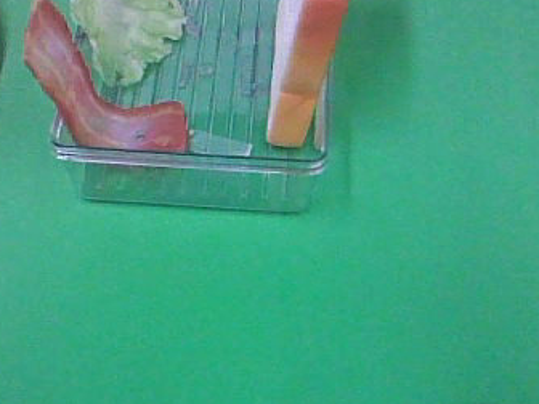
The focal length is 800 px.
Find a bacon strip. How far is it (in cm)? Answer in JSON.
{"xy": [101, 124], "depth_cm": 38.0}
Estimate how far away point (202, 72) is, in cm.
44.8
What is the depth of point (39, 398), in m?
0.361
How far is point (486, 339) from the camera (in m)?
0.368
